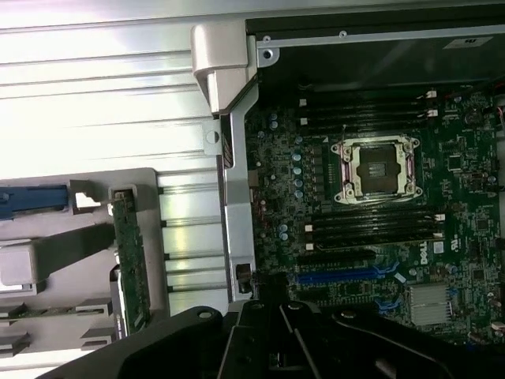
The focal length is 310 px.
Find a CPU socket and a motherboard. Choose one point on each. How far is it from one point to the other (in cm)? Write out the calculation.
CPU socket: pixel (375, 163), depth ≈ 35.1 cm
Motherboard: pixel (374, 185), depth ≈ 35.1 cm
Difference across the image ≈ 2.5 cm
Depth difference = 35.1 - 35.1 = 0.0 cm
Total distance = √(difference across the image² + depth difference²) = √(2.5² + 0.0²) = 2.5 cm
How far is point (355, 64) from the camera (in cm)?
27.2
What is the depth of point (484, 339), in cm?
36.3
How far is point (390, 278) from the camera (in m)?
0.358
